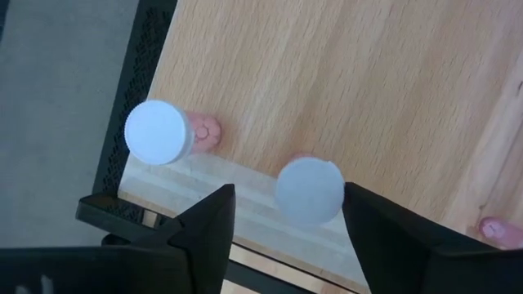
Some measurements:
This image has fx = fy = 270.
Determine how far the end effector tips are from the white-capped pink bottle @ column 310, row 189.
0.5 inches.

